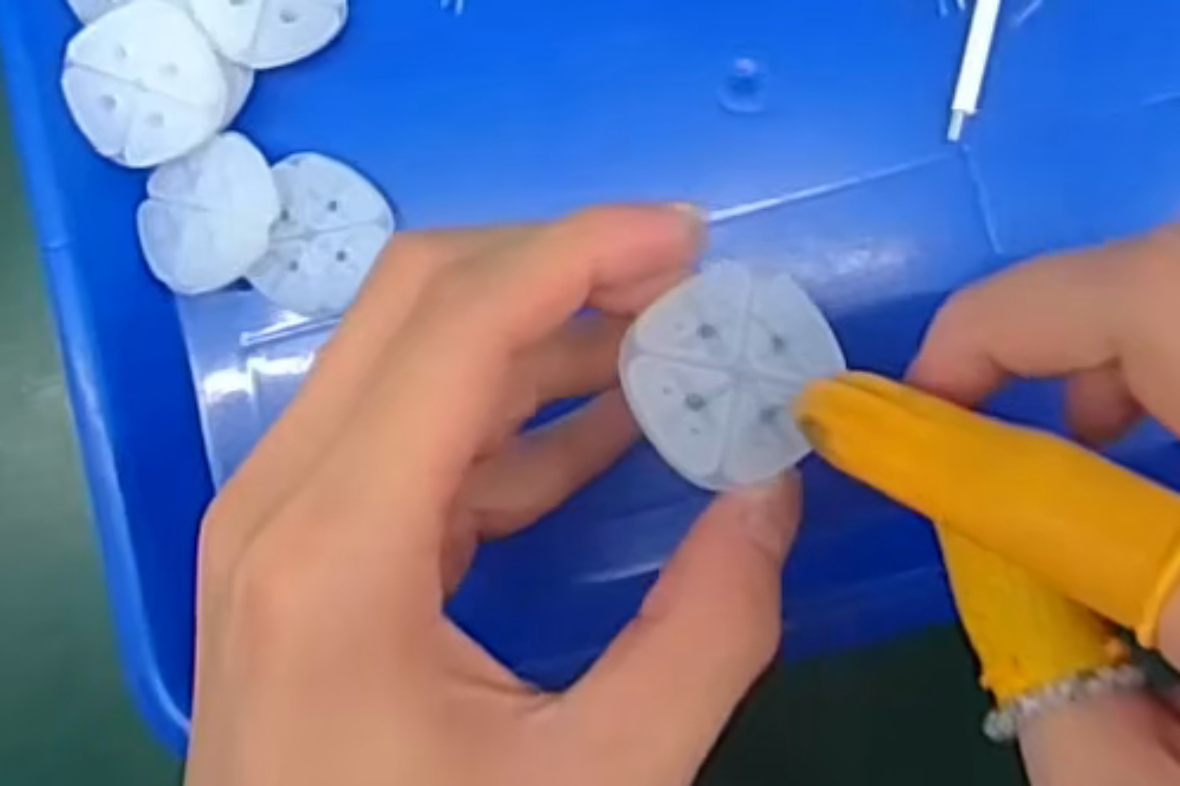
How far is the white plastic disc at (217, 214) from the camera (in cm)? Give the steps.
Edges: (215, 136), (214, 292)
Real span: about 3.6 cm
Span in pixels = sqrt((215 - 214)^2 + (292 - 136)^2) = 156 px
Focal length: about 1330 px
Distance from the camera = focal length * real span / span in pixels = 1330 * 3.6 / 156 = 30.7 cm
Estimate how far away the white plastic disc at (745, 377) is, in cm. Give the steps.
Edges: (645, 438), (821, 310)
Real span: about 3.7 cm
Span in pixels = sqrt((821 - 645)^2 + (438 - 310)^2) = 218 px
Distance from the camera = focal length * real span / span in pixels = 1330 * 3.7 / 218 = 22.6 cm
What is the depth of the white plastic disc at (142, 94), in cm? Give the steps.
Edges: (91, 22), (192, 150)
Real span: about 3.7 cm
Span in pixels = sqrt((192 - 91)^2 + (150 - 22)^2) = 163 px
Distance from the camera = focal length * real span / span in pixels = 1330 * 3.7 / 163 = 30.2 cm
